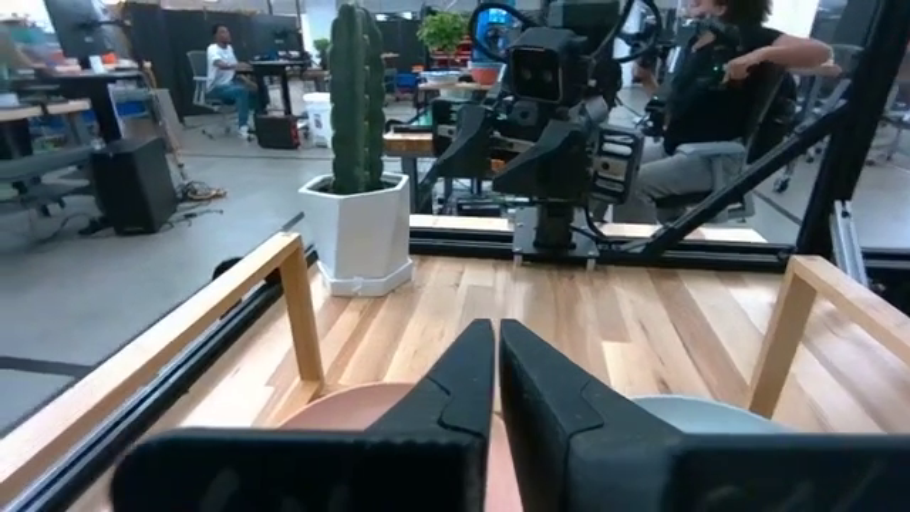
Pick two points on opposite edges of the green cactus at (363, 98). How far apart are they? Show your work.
True size ≈ 6.2 cm
Opposite edges: (331, 100), (383, 98)
Size in pixels = √((383 - 331)² + (100 - 98)²) = 52 px
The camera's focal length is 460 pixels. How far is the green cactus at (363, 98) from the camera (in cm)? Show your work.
Distance = focal length × true size / size in pixels = 460 × 6.2 / 52 = 54.8 cm
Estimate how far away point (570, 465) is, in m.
0.058
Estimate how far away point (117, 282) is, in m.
2.285
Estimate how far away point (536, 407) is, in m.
0.071
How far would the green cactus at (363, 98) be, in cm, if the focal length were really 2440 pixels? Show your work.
Distance = focal length × true size / size in pixels = 2440 × 6.2 / 52 = 290.9 cm
